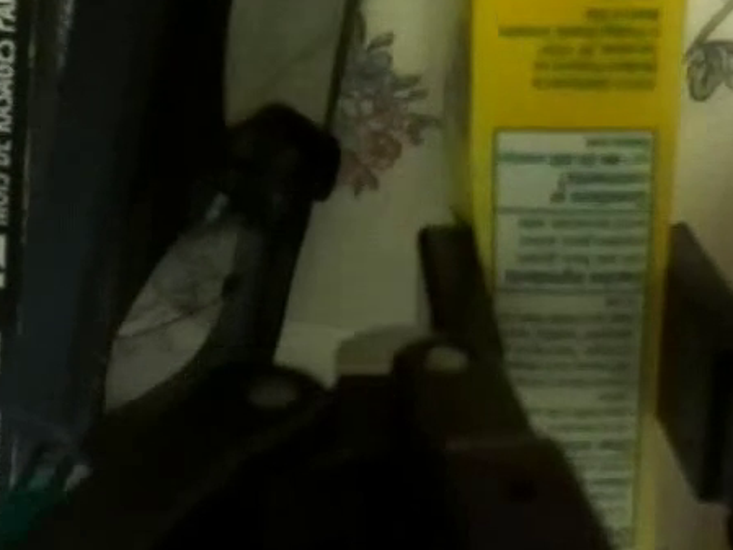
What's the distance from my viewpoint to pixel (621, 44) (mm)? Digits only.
148
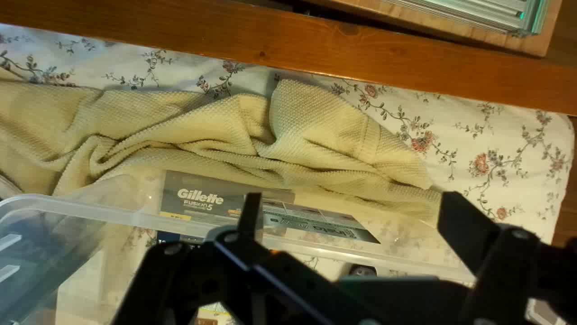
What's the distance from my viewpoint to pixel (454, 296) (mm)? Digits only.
90
